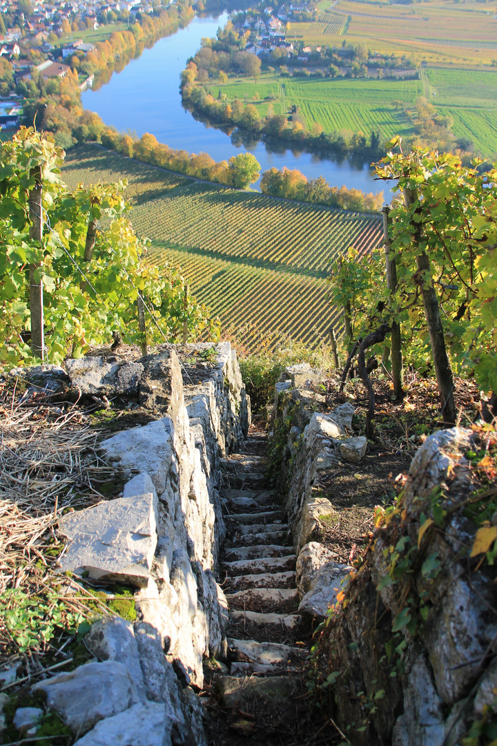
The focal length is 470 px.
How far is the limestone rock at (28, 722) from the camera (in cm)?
165.2
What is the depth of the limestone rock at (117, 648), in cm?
198.4
